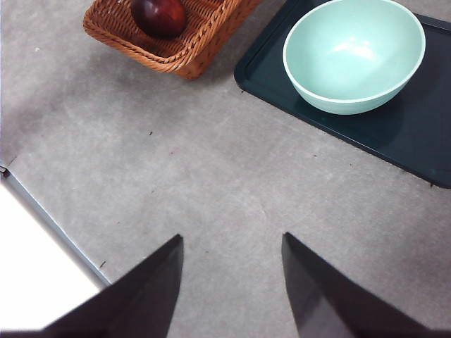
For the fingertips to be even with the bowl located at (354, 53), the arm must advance 26 cm.
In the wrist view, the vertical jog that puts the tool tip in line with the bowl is 6 cm up.
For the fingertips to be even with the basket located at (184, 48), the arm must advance 26 cm.
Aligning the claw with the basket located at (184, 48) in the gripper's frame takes 5 cm left and 7 cm up.
